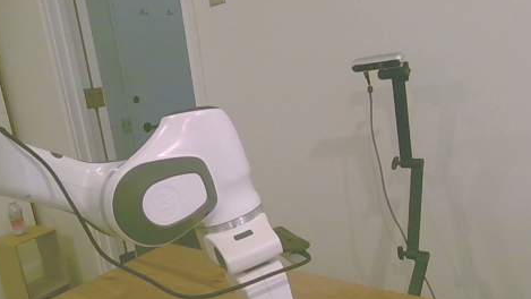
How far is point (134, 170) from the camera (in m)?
0.438
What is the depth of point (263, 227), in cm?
49.4
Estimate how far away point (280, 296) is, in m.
0.459
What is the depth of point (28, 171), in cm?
48.3
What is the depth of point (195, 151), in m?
0.471
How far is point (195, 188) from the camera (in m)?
0.452
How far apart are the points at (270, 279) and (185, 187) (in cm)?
12.9
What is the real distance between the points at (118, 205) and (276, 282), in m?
0.179
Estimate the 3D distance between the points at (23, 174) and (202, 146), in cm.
19.6
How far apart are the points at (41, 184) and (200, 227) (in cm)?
18.4
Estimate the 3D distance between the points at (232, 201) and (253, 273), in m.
0.084
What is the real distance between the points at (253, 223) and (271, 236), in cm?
3.3
